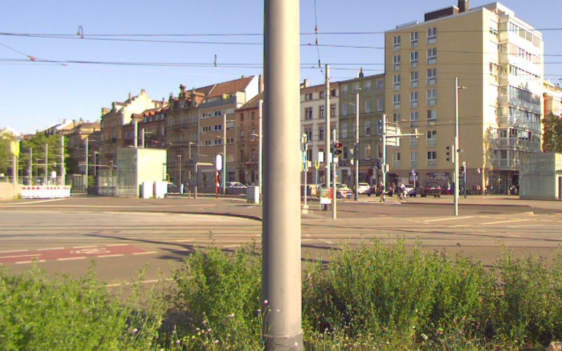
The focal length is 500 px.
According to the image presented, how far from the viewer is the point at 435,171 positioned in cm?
6497

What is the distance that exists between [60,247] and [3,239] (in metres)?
3.12

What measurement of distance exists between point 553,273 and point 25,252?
10093mm

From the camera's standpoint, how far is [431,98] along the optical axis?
6595 centimetres

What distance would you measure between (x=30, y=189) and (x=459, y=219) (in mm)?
40983

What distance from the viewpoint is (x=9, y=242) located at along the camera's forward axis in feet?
42.3

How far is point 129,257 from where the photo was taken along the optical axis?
10092 mm

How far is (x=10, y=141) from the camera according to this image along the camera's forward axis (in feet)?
138

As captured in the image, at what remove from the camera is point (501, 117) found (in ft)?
205

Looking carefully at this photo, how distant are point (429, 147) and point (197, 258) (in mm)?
60336

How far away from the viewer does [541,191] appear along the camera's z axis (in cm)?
4355

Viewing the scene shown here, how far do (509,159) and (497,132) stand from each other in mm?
3907

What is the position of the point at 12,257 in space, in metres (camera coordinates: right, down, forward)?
(-5.10, 1.52, 10.52)

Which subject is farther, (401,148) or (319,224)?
(401,148)

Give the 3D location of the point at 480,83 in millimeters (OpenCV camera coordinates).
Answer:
(24997, -11177, 60089)

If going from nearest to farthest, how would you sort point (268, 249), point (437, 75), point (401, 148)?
point (268, 249) < point (437, 75) < point (401, 148)

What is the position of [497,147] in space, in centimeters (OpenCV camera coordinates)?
(2860, -358, 6293)

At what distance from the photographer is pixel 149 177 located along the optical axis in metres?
45.5

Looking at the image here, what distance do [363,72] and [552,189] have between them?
37419 millimetres

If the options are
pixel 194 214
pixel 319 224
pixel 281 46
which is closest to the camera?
pixel 281 46

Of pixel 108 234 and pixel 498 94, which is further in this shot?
pixel 498 94

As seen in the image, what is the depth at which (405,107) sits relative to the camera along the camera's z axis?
68.6m

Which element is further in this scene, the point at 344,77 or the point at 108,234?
the point at 344,77
